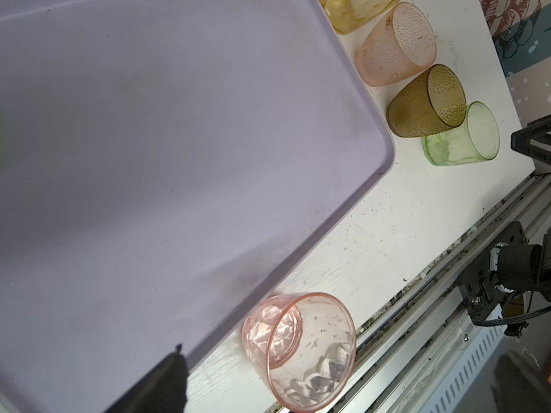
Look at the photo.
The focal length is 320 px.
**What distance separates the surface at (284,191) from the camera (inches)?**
12.7

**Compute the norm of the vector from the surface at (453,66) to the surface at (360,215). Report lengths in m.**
0.321

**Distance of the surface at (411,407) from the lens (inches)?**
13.9

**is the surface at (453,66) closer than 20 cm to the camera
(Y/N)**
N

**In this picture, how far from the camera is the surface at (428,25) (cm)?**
33.2

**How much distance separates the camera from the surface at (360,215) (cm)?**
36.1

